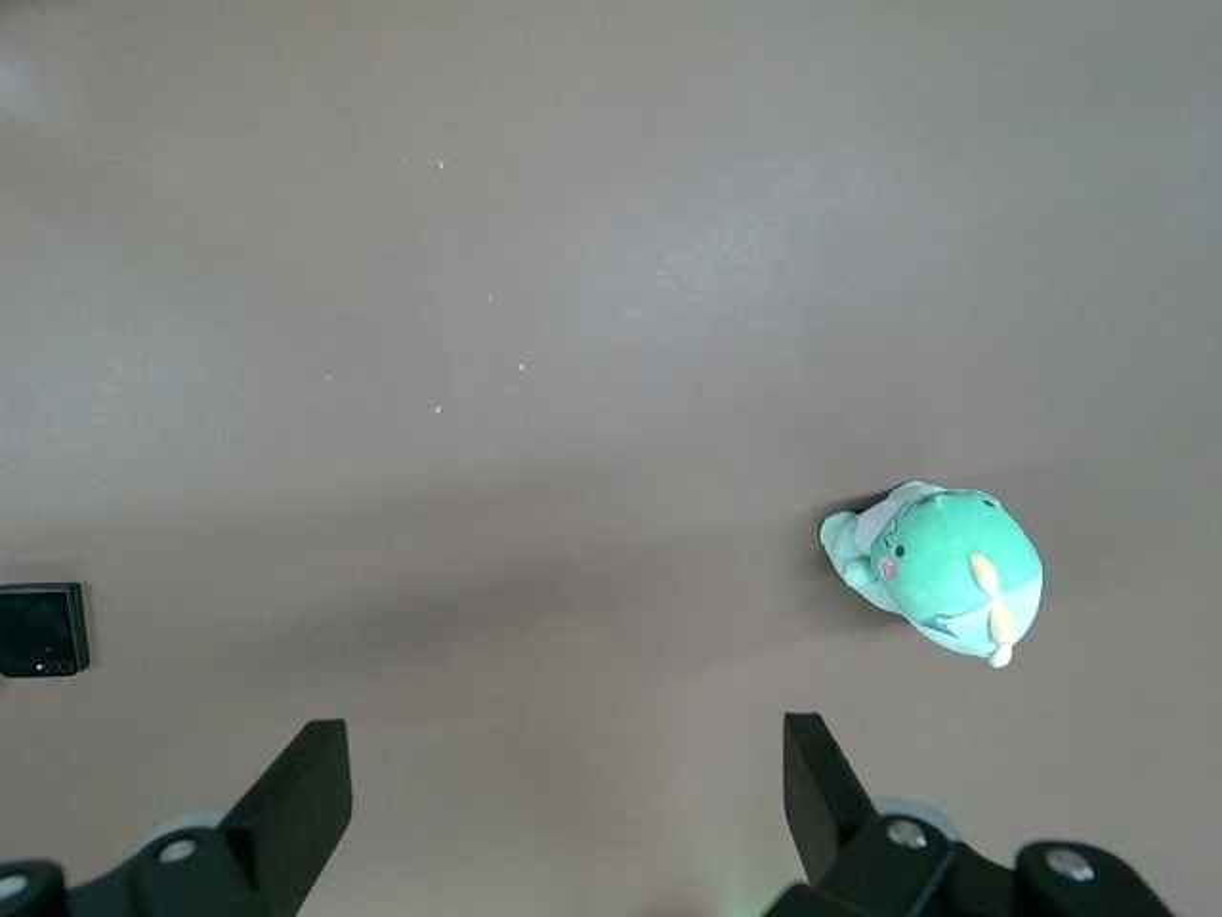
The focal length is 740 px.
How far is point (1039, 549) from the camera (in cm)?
65.5
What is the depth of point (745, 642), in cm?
66.8
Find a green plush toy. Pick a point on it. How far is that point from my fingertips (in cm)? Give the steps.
Where the fingertips would meet: pixel (566, 730), depth ≈ 16.4 cm
Green plush toy: pixel (936, 554), depth ≈ 48.2 cm
Ahead = object depth - fingertip depth = 48.2 - 16.4 = 31.8 cm
Right of the fingertips ≈ 22.1 cm
Down from the fingertips ≈ 0.1 cm
Distance = √(ahead² + right² + down²) = √(31.8² + 22.1² + 0.1²) = 38.7 cm
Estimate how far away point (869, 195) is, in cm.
61.2
